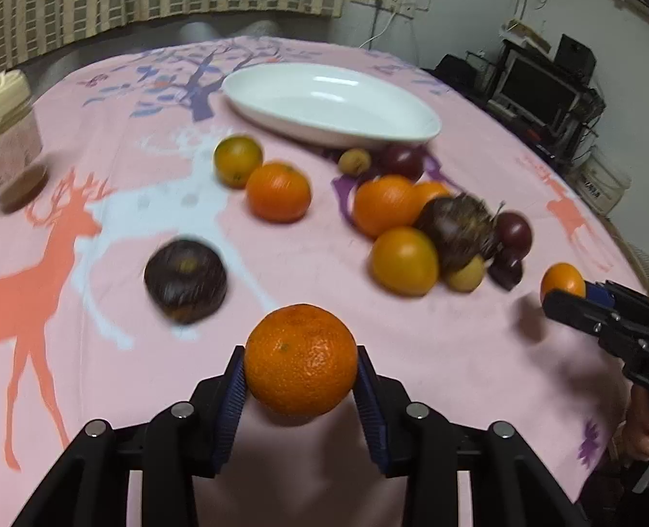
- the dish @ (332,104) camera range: 35 cm
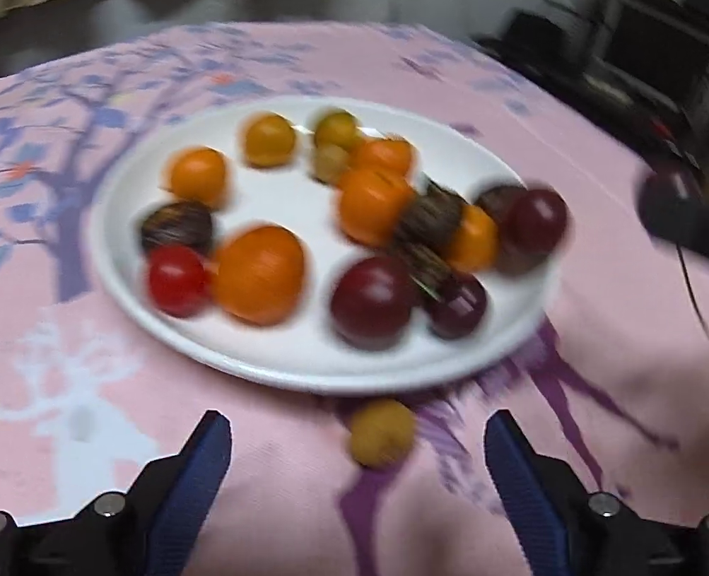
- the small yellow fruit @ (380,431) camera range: 15 cm
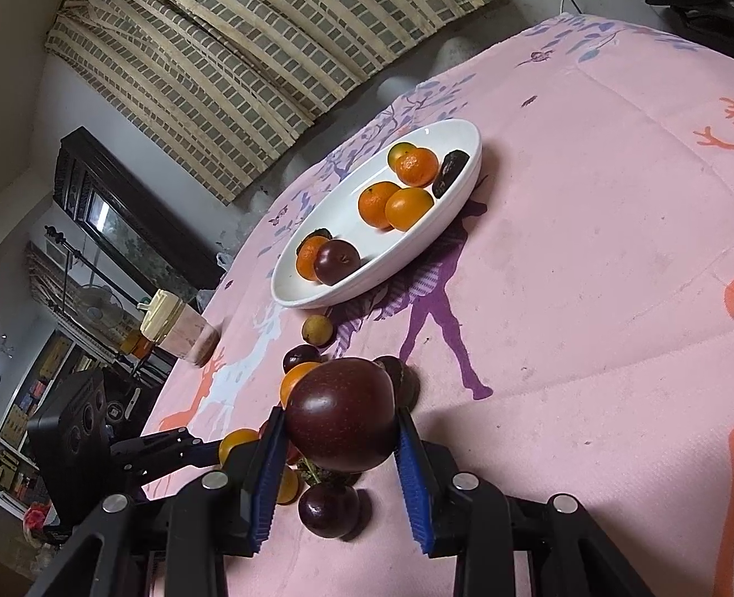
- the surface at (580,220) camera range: 16 cm
